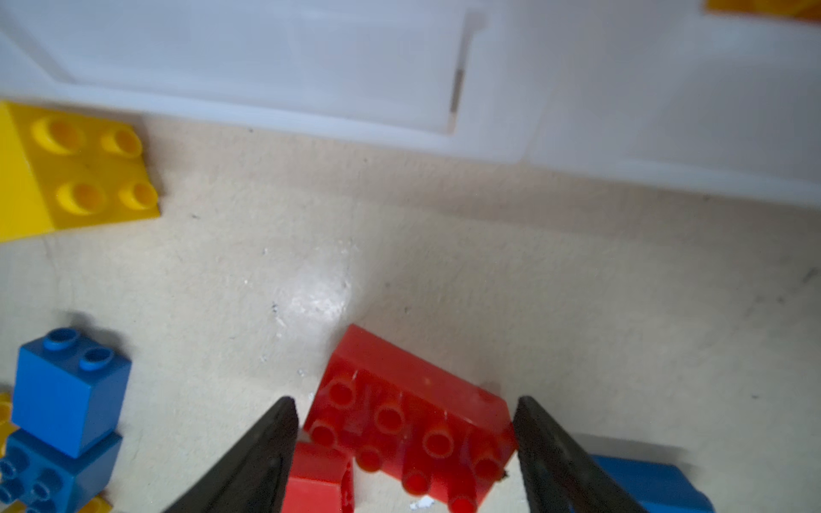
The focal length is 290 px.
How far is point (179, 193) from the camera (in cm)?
10.6
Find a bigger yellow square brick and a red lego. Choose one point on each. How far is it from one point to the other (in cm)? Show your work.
Bigger yellow square brick: at (72, 168), depth ≈ 8.6 cm
Red lego: at (420, 426), depth ≈ 8.9 cm
Gap in the image plane ≈ 12.8 cm
Depth gap = 8.9 − 8.6 = 0.3 cm
Straight-line distance = √(gap in the image plane² + depth gap²) = √(12.8² + 0.3²) = 12.8 cm
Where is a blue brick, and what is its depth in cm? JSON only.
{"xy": [69, 394], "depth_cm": 11.2}
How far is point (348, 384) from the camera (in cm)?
8.7
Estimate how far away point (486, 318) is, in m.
0.102
